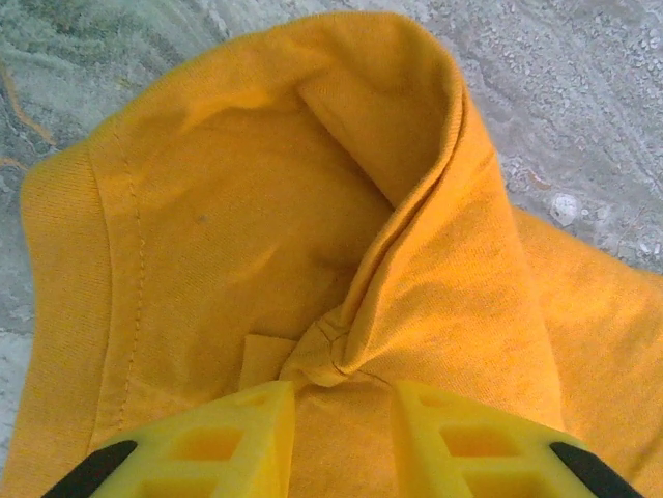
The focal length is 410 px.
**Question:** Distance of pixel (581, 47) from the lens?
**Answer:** about 5.0 in

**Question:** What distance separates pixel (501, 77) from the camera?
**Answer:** about 4.7 in

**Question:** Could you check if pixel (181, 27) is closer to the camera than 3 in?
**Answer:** no

